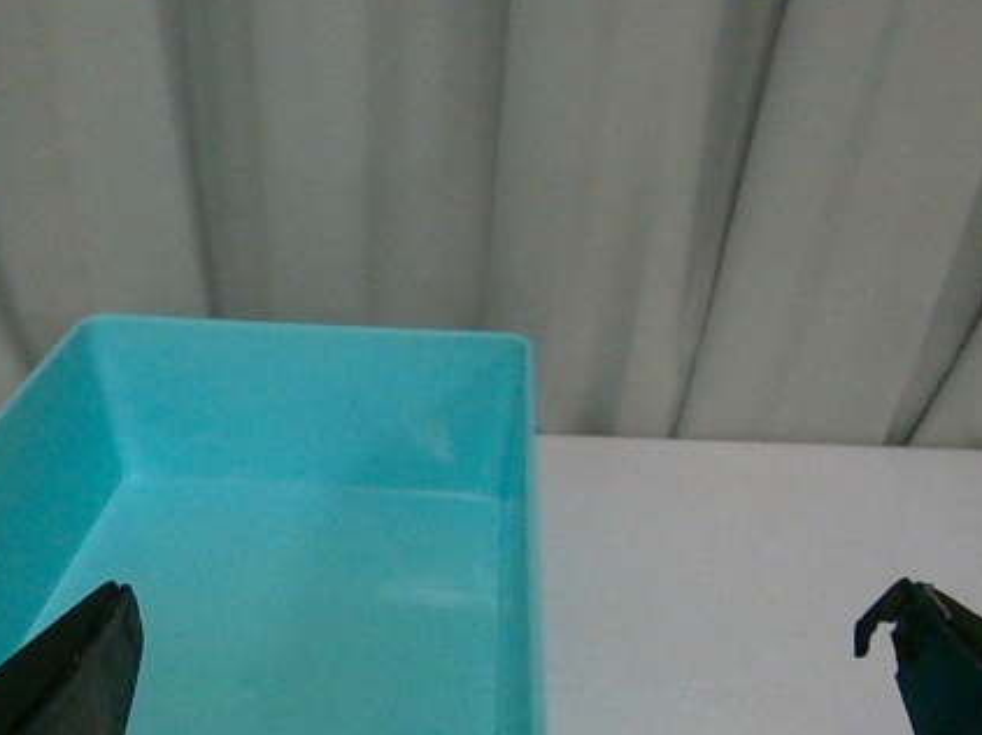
How far must the fingertips go to be at the turquoise bin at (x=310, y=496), in m?
Approximately 0.434 meters.
